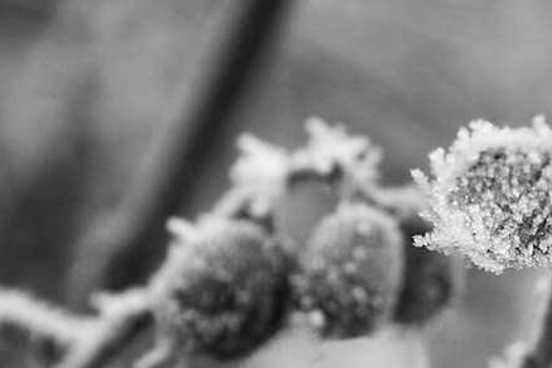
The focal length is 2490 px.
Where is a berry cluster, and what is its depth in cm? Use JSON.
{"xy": [287, 277], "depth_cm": 17.0}
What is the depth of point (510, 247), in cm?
14.7
